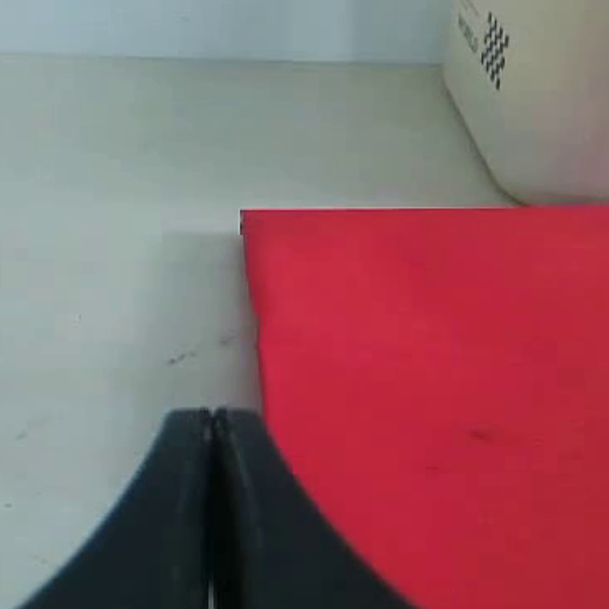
[request] How far forward of the tool tip is the red cloth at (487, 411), along the tool axis (centimeters)?
[reply] 19.8 centimetres.
[request] How much lateral travel brings the tool tip in line with the red cloth (centimeters)?
[reply] 11.5 centimetres to the right.
